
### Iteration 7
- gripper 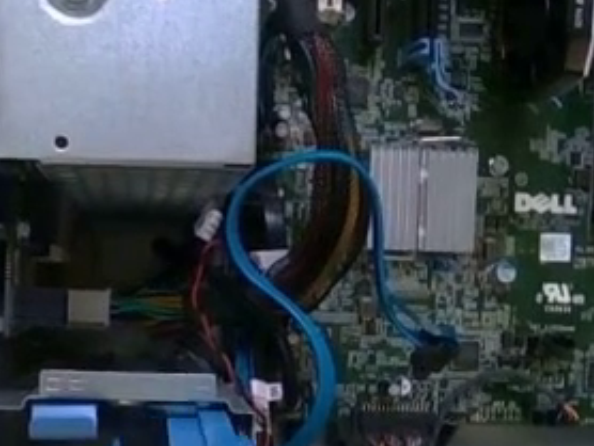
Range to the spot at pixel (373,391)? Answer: The camera is 353 millimetres from the spot at pixel (373,391).
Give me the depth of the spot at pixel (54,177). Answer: Depth: 224 millimetres.
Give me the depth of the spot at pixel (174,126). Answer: 202 millimetres.

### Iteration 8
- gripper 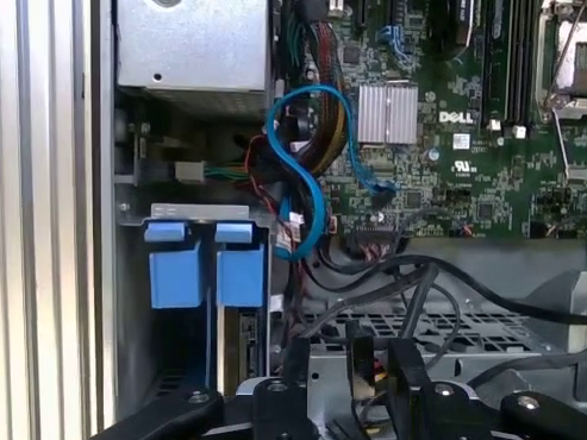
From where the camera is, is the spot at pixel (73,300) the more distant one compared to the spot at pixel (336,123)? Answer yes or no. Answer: Yes.
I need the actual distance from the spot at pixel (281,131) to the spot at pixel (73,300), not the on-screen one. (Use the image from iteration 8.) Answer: I get 213 millimetres.

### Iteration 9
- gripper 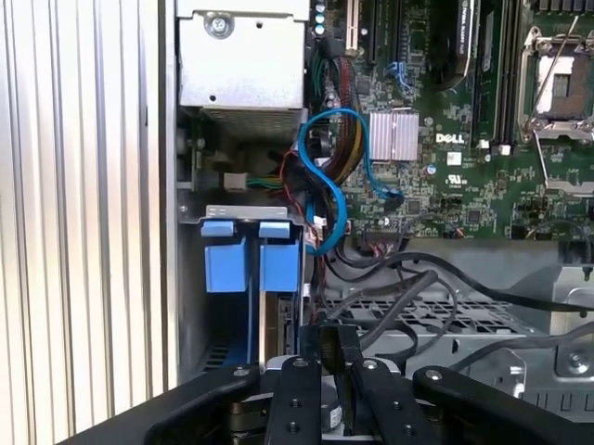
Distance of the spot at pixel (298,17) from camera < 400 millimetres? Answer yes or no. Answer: Yes.
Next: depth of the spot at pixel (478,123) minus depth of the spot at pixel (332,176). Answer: I'd say 43 millimetres.

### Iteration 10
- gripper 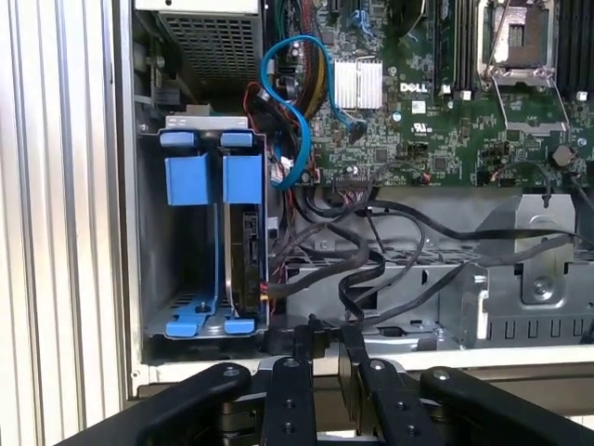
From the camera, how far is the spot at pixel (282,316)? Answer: 256 millimetres from the camera.
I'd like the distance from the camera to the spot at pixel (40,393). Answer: Depth: 359 millimetres.
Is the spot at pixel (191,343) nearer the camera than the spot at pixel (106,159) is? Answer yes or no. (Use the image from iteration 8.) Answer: No.
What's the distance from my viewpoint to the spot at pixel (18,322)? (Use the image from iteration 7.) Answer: The camera is 215 millimetres from the spot at pixel (18,322).
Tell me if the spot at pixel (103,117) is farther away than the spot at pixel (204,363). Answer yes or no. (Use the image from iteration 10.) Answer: Yes.
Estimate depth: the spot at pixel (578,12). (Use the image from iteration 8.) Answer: 342 millimetres from the camera.
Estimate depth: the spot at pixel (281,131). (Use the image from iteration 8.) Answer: It's 326 millimetres away.
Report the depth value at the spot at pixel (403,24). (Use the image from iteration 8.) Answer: That's 340 millimetres.
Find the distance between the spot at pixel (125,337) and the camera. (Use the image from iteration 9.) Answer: I'd say 368 millimetres.
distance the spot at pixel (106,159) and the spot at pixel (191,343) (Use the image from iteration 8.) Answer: The distance is about 184 millimetres.
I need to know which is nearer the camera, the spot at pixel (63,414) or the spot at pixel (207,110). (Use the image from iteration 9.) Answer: Looks like the spot at pixel (207,110).
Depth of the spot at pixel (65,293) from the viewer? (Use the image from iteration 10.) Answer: I'd estimate 354 millimetres.
